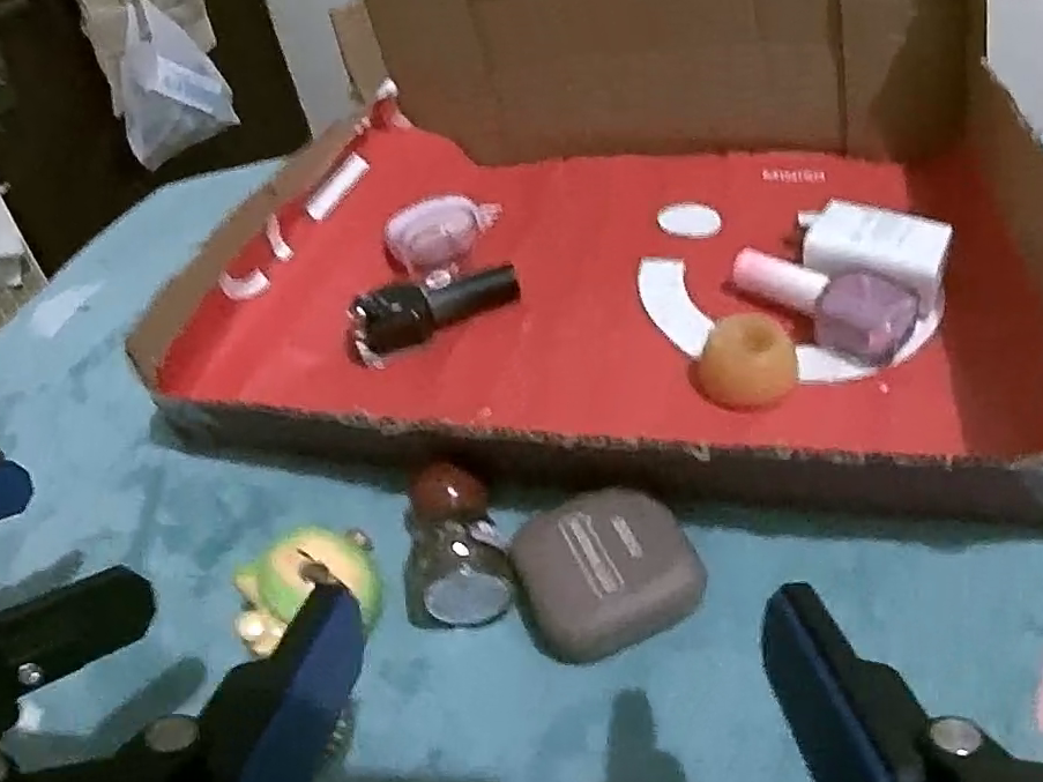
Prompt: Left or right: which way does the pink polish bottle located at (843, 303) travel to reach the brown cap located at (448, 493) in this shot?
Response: left

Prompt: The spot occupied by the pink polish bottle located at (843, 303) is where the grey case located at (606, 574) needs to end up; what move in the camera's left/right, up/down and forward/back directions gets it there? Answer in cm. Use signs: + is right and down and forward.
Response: [9.6, -8.7, 5.9]

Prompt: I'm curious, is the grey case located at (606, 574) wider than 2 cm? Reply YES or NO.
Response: YES

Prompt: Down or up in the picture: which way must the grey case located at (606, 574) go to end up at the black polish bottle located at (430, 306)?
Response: up

